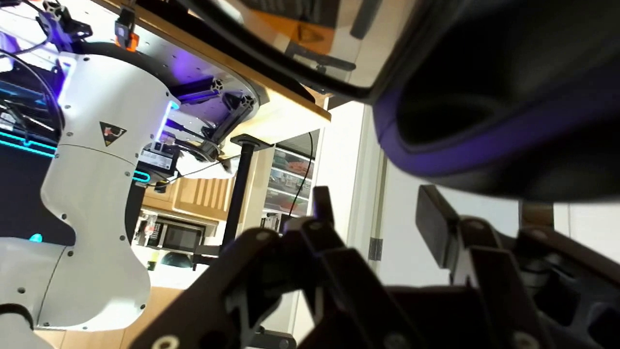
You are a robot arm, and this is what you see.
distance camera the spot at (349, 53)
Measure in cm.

About 12.1 centimetres.

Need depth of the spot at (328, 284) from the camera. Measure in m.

Close to 0.092 metres.

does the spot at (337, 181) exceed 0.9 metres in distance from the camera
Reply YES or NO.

YES

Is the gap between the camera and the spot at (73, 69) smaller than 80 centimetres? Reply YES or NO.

YES

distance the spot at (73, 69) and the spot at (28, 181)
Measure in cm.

It comes to 45.6 centimetres.

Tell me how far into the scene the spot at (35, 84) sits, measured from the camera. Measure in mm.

About 651 millimetres.

